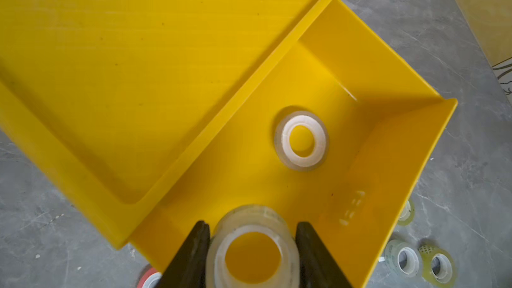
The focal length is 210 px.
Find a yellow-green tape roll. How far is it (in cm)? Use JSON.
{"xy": [440, 270], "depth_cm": 32.3}
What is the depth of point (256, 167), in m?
0.17
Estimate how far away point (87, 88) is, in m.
0.10
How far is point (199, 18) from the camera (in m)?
0.12
